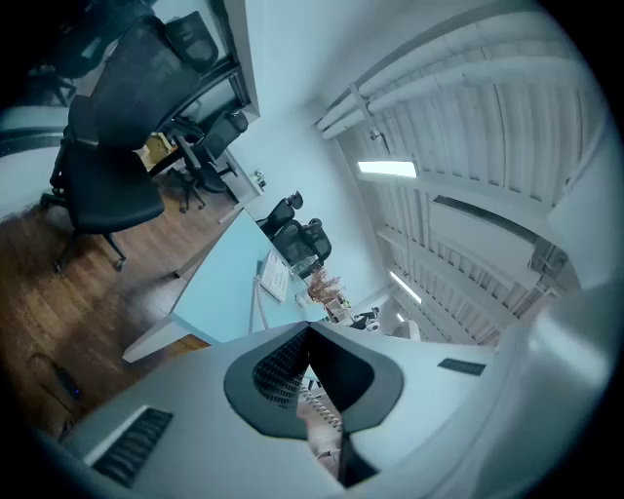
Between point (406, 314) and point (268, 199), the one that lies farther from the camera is point (406, 314).
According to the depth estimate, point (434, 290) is 3.24 metres from the camera.
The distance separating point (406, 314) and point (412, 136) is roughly 5.14 metres.
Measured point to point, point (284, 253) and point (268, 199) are 2.24 metres apart.
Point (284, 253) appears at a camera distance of 1.13 metres.
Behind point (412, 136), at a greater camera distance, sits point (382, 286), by 3.80 metres.
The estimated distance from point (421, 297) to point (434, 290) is 0.50 metres.
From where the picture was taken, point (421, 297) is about 3.63 metres away.
